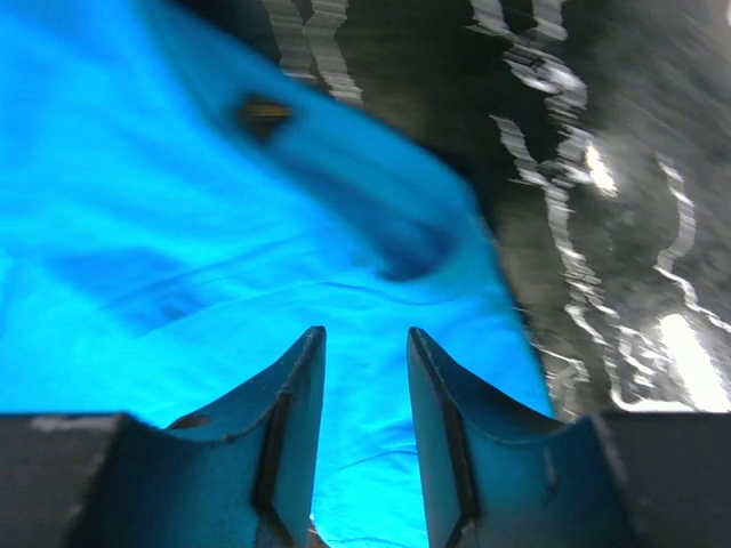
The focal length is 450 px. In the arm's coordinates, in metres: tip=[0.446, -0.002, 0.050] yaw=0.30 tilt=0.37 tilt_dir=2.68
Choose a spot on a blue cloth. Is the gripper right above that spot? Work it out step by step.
Blue cloth: at (174, 248)
Going straight down, the gripper lands at: (386, 284)
Gap right in the picture ≈ -0.101 m
Gap up in the picture ≈ -0.003 m
Picture right, in the arm's axes = (cos(yaw), sin(yaw)) = (cos(0.30), sin(0.30)) = (0.955, 0.296)
Picture up, in the arm's axes = (-sin(yaw), cos(yaw)) = (-0.296, 0.955)
Move = gap right × picture right + gap up × picture up = -0.101 × (0.955, 0.296) + (-0.003) × (-0.296, 0.955) = (-0.096, -0.033) m
Goal = tip + move = (0.446, -0.002) + (-0.096, -0.033) = (0.350, -0.035) m
Distance to move = √((-0.096)² + (-0.033)²) = 0.102 m
Lined up (within 0.02 m)? 0.102 ≥ 0.02, so no
